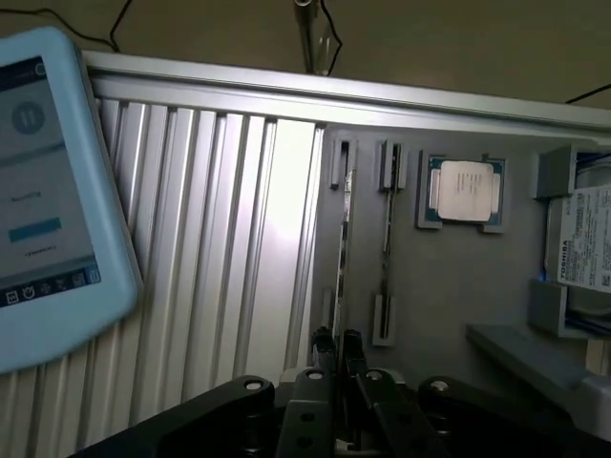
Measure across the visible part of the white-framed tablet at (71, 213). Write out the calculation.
Real span ≈ 21.7 cm
Edge pixels: (71, 41), (71, 351)
Span in the image = 351 - 41 = 310 px
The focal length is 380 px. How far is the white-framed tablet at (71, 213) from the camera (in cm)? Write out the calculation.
Distance from the camera = focal length × real span / span in the image = 380 × 21.7 / 310 = 26.6 cm
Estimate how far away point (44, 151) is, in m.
0.260
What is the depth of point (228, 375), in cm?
29.4
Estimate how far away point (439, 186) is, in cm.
26.5
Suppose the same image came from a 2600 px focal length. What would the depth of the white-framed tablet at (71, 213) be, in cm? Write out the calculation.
Distance from the camera = focal length × real span / span in the image = 2600 × 21.7 / 310 = 182.0 cm
